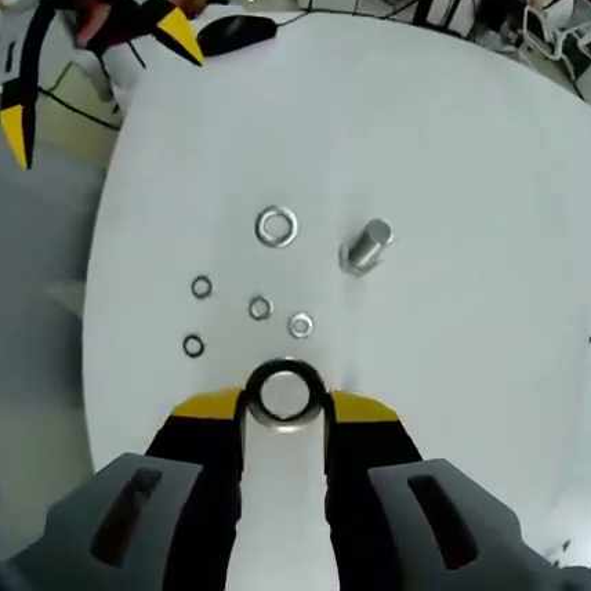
Between the loose large washer at (278, 223) and the held washer at (254, 398), the one that comes first in depth is the held washer.
The loose large washer at (278, 223) measures 0.035 m across.
